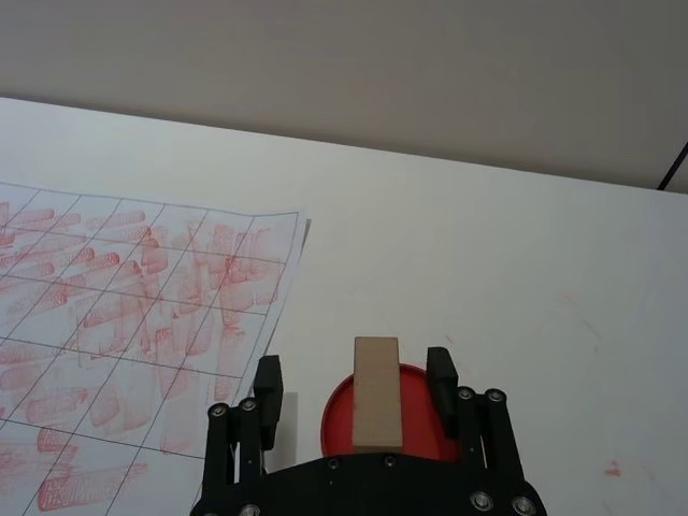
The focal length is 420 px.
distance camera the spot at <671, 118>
roughly 10.9 inches
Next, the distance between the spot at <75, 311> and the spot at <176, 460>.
roughly 4.1 inches
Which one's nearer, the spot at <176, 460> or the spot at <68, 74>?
the spot at <176, 460>
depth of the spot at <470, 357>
roughly 8.7 inches
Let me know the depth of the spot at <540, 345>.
roughly 8.8 inches
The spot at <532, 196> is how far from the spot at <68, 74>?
roughly 14.4 inches
